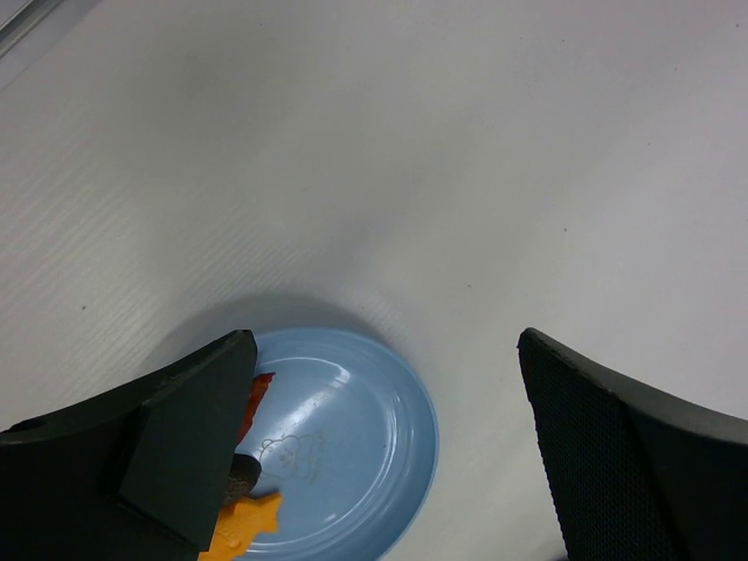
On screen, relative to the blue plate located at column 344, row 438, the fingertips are higher.
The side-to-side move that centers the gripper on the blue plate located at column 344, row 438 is 2.6 cm to the left.
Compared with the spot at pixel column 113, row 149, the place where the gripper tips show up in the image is lower.
